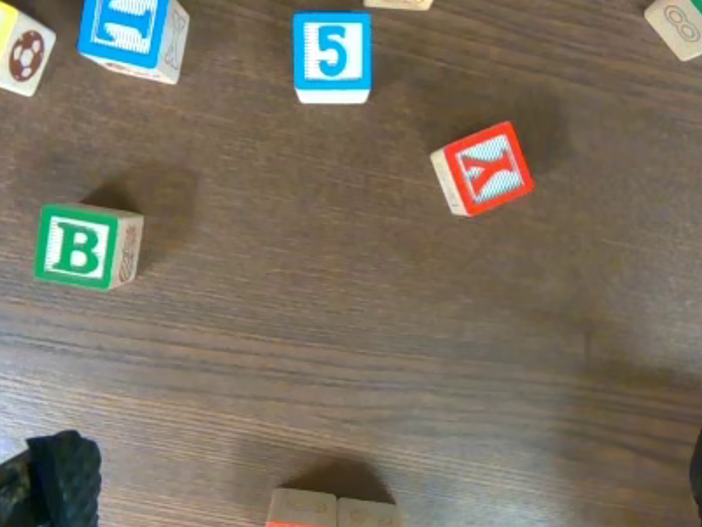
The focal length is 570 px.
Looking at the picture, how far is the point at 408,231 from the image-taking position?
25.8cm

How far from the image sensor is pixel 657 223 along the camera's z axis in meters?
0.259

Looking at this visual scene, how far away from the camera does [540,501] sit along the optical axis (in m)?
0.274

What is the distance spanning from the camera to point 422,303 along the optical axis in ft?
0.859

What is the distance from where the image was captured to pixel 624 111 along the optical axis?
253 millimetres

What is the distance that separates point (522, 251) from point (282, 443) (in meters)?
0.143

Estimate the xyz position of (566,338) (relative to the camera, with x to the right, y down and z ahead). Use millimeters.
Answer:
(102, 36, 265)

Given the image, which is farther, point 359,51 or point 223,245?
point 223,245

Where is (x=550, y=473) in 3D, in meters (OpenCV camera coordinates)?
(0.098, 0.103, 0.272)

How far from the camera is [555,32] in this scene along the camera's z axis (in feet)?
0.817

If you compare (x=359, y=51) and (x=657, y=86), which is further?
(x=657, y=86)

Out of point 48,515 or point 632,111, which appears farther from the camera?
point 632,111

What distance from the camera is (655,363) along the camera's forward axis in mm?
267

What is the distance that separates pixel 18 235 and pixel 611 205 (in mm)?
267

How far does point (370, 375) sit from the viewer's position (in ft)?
0.871

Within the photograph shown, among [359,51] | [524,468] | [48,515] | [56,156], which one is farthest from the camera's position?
[524,468]

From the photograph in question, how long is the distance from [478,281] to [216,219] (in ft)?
0.401

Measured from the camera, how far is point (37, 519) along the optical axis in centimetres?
8.1

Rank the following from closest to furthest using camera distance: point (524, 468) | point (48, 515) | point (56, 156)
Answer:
1. point (48, 515)
2. point (56, 156)
3. point (524, 468)

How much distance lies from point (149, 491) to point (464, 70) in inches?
9.50

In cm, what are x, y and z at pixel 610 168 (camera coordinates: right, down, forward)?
(12.0, -4.4, 25.6)

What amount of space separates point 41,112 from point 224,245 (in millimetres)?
96

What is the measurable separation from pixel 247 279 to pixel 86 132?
94 millimetres
